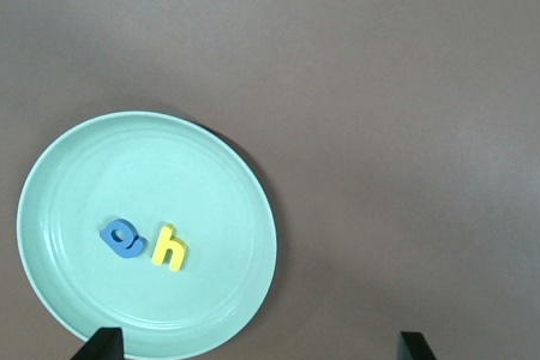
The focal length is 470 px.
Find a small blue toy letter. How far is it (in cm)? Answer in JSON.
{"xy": [120, 235], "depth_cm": 37.4}
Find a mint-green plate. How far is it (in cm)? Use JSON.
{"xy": [151, 169], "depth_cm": 36.2}
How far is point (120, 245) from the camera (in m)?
0.37
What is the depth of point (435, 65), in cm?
34.4
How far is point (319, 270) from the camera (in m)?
0.38
